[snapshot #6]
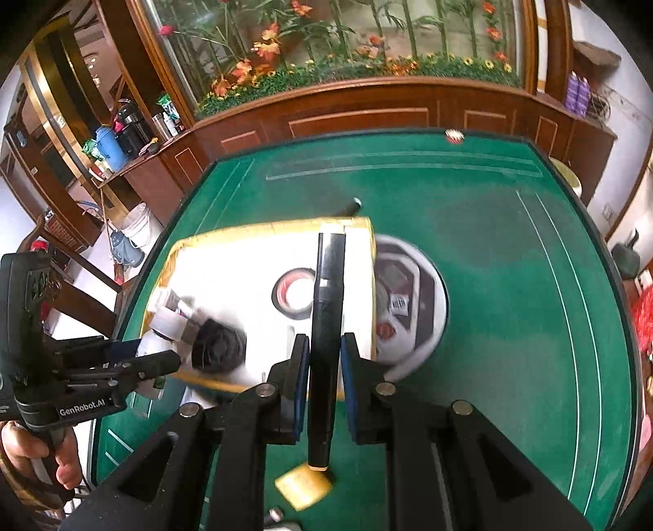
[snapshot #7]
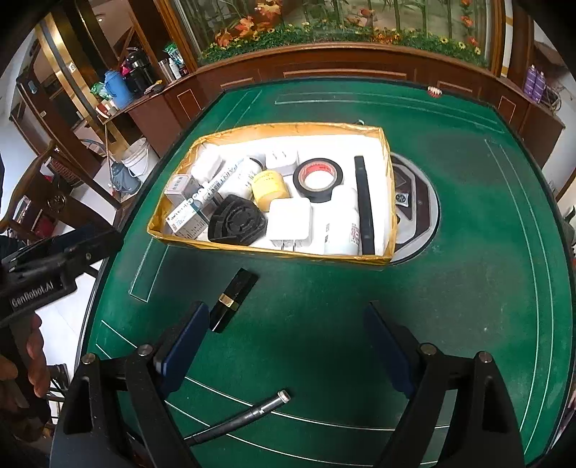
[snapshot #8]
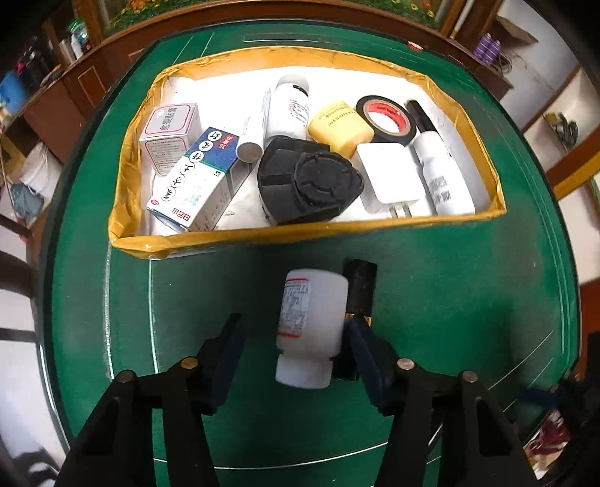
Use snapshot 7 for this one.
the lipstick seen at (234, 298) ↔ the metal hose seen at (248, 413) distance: 12cm
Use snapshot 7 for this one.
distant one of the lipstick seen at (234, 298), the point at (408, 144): the point at (408, 144)
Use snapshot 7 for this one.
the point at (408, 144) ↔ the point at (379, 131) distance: 9cm
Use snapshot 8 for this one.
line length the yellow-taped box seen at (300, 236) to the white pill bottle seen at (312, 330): 5cm
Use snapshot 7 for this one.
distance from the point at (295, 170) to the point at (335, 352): 21cm
